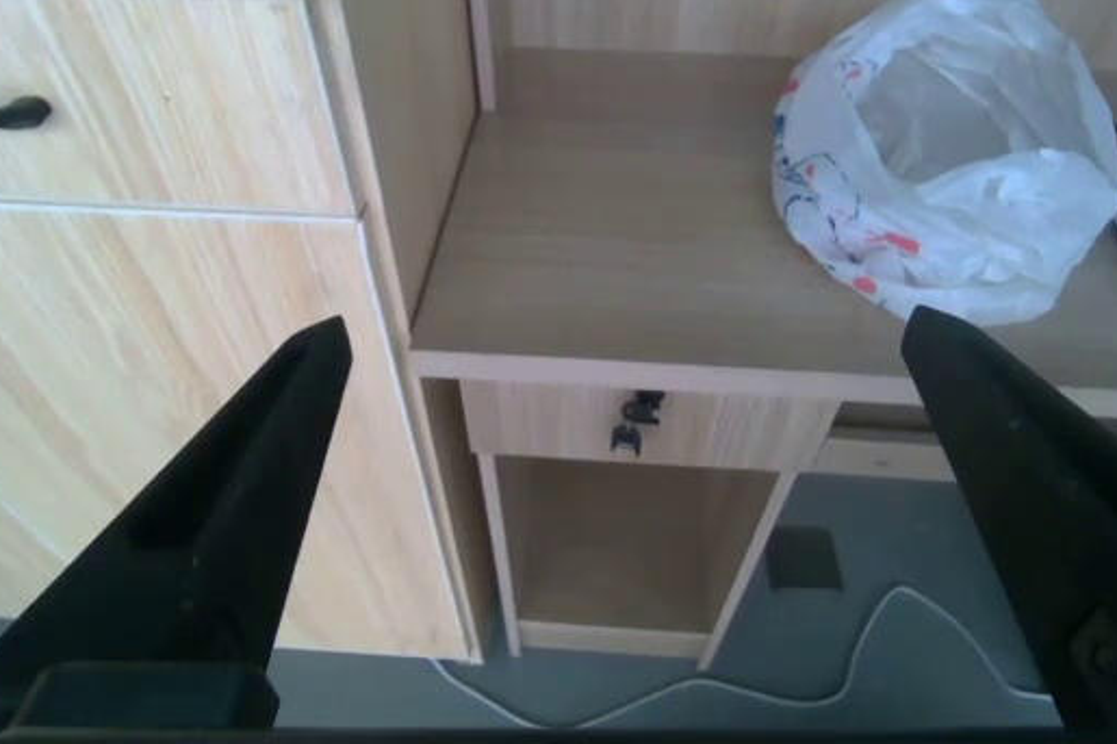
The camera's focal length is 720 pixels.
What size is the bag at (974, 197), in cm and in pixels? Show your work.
True span ≈ 27.9 cm
Opposite edges: (852, 26), (1052, 305)
Span in pixels = sqrt((1052 - 852)^2 + (305 - 26)^2) = 343 px
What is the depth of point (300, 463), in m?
0.110
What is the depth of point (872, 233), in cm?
49.1
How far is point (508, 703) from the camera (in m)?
0.978
